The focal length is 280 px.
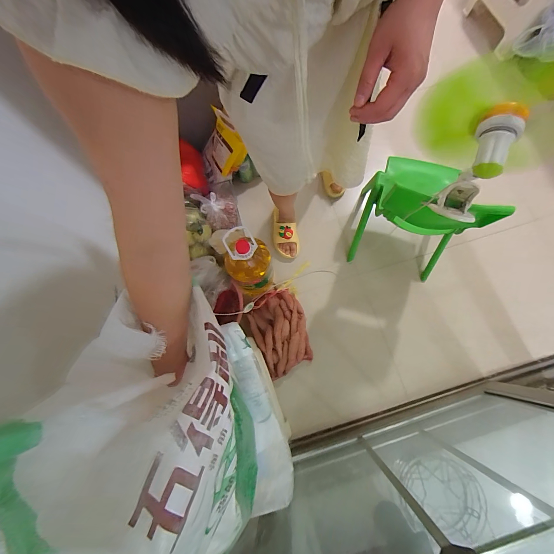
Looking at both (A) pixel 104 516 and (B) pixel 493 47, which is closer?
(A) pixel 104 516

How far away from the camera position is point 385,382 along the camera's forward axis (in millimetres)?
1049

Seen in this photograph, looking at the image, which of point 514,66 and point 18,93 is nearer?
point 18,93

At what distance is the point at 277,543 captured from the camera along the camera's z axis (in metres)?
0.57

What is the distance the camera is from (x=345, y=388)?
105.9 cm

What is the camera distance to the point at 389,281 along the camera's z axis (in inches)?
45.54

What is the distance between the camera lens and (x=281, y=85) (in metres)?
0.47

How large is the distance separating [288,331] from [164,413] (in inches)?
28.75

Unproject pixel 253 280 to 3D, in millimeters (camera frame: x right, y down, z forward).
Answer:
(-83, 13, 967)

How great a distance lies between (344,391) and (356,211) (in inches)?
30.45

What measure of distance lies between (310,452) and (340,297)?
569 mm

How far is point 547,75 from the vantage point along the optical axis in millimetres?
1300

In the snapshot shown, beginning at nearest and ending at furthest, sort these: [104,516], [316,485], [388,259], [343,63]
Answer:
[104,516] < [343,63] < [316,485] < [388,259]

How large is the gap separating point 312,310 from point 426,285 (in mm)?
497

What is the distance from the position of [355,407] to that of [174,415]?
89.1 centimetres

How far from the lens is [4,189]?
22.37 inches

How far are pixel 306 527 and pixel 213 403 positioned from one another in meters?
0.81

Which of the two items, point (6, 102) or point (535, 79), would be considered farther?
point (535, 79)

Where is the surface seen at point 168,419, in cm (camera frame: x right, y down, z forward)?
(-12.6, 16.5, 32.0)

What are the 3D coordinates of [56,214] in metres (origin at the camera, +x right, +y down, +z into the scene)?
(-0.581, -0.166, 0.732)

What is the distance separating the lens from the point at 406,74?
30.0cm

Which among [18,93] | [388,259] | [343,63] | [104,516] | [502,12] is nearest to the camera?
[104,516]

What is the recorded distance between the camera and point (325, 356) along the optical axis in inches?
43.05
